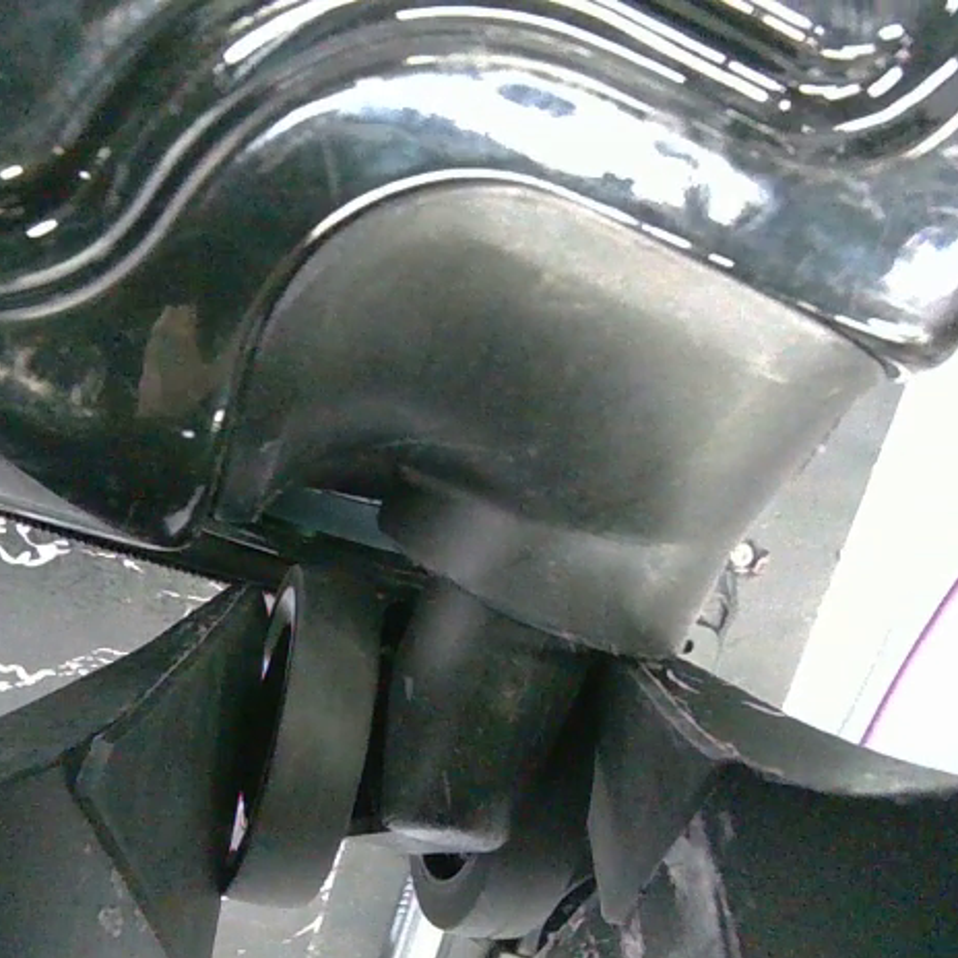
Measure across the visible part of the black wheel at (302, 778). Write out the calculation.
Physical size ~ 4.6 cm
Edges: (282, 906), (336, 573)
Size in pixels = sqrt((336 - 282)**2 + (906 - 573)**2) = 337 px
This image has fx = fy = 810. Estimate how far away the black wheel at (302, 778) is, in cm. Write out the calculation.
Distance from the camera = focal length * physical size / size in pixels = 810 * 4.6 / 337 = 11.1 cm
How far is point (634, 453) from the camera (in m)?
0.093
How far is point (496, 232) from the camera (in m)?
0.079
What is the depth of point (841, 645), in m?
0.334
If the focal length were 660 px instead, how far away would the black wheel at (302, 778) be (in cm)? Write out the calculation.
Distance from the camera = focal length * physical size / size in pixels = 660 * 4.6 / 337 = 9.0 cm
